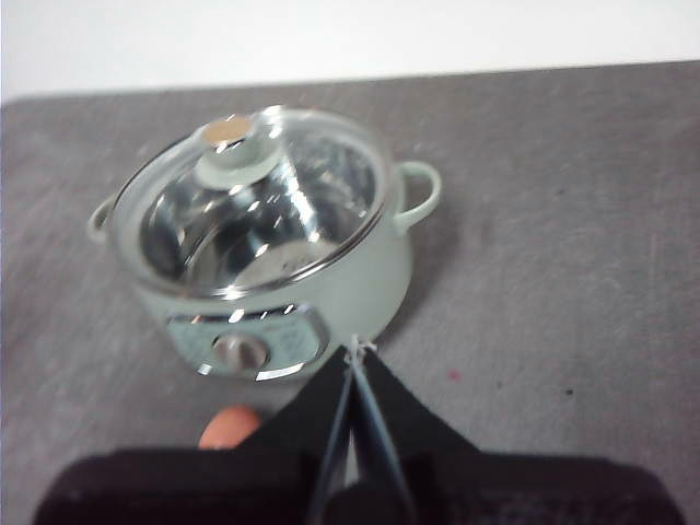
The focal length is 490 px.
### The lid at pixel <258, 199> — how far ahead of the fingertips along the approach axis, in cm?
37.2 cm in the pointing direction.

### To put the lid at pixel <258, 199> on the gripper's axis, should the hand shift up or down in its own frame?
It's down.

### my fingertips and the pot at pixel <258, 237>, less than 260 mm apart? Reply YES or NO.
NO

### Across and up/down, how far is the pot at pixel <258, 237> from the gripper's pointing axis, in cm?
It's 10.5 cm to the left and 9.3 cm down.

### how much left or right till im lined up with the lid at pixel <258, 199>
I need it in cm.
Probably 10.0 cm to the left.

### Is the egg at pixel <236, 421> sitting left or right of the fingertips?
I'm going with left.

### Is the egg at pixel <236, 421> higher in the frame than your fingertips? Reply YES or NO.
NO.

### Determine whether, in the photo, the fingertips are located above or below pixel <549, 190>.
The fingertips appear below pixel <549, 190> in the photo.

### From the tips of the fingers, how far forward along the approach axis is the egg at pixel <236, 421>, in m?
Approx. 0.193 m.

